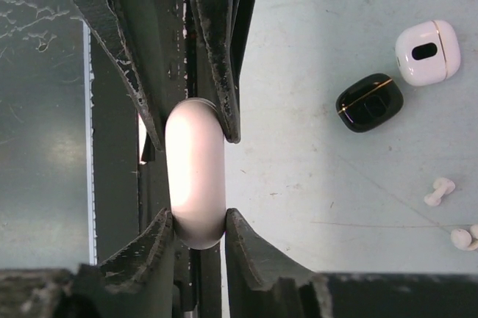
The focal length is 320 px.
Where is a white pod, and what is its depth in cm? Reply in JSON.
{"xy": [193, 132], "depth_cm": 12.6}
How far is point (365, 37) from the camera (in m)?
0.302
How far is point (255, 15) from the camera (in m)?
0.328
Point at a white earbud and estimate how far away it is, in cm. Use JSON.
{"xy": [466, 240], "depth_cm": 27.4}
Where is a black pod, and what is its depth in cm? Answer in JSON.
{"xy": [369, 103], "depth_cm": 28.2}
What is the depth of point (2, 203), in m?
0.417
